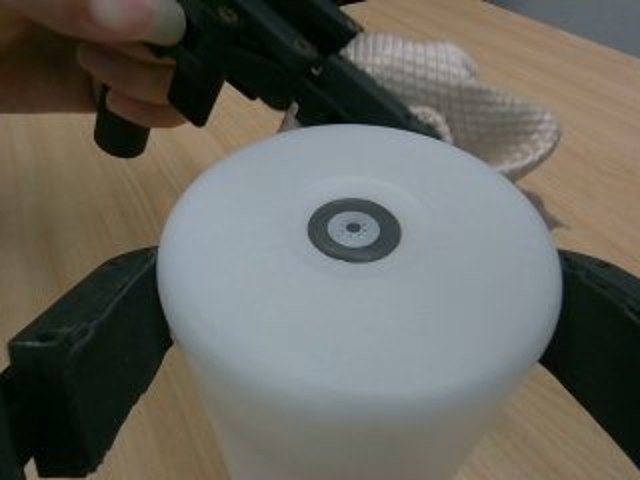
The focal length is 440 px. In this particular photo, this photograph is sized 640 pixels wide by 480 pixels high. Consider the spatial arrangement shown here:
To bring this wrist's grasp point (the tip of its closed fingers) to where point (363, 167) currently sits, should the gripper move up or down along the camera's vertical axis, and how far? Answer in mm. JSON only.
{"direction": "up", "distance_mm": 21}

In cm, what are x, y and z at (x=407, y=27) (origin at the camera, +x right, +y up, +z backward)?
(9.8, 24.0, -49.0)

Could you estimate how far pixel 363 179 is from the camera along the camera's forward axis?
0.281 feet

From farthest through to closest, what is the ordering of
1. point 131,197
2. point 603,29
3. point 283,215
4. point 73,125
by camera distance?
point 603,29 > point 73,125 > point 131,197 > point 283,215

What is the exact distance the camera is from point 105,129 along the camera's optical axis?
19.2 centimetres

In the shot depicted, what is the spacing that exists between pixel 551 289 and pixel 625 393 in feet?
0.066

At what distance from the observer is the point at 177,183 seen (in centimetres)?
29.4

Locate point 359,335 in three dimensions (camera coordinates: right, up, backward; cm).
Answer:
(0.6, -1.4, -6.3)

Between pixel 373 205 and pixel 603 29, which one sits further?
pixel 603 29

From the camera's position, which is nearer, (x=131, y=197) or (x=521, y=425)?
(x=521, y=425)

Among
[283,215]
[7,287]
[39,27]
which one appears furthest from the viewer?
[7,287]

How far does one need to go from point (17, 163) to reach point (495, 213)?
0.344 metres

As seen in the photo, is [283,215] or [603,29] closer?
[283,215]

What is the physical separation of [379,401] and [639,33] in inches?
63.90

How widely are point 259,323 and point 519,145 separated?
106 millimetres

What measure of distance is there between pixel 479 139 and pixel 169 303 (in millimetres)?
105

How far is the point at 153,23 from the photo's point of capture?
0.115 m

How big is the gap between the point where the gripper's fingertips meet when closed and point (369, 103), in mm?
48

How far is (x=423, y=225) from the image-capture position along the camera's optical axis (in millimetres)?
78

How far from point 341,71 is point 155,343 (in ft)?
0.288

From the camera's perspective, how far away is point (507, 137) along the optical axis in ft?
0.435

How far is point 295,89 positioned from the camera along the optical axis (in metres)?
0.126

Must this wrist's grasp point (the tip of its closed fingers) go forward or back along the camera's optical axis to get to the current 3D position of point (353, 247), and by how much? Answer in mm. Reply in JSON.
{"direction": "back", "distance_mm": 38}

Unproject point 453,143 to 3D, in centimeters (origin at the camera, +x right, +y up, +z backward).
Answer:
(4.1, 3.0, -13.4)

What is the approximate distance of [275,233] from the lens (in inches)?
3.01

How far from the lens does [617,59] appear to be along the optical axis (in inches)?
17.02

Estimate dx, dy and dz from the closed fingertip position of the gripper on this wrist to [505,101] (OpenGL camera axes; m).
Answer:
(0.048, 0.048, -0.017)
